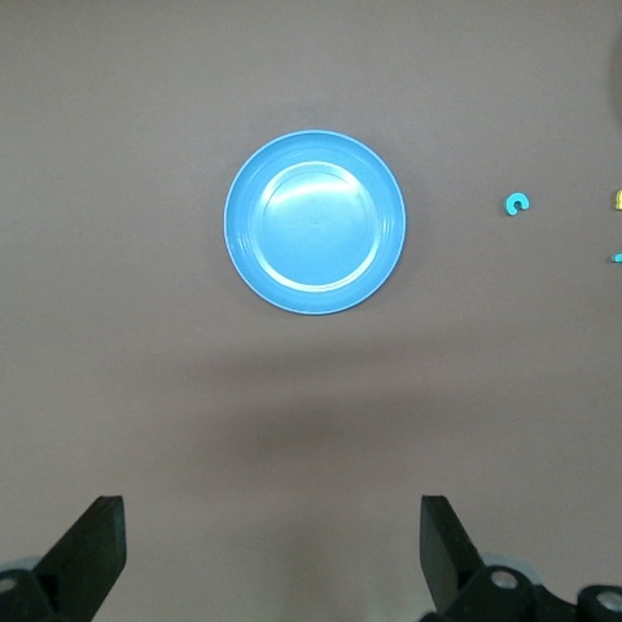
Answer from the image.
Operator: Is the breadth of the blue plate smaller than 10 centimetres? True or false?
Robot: False
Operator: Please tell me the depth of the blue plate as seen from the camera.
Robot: About 56.1 centimetres
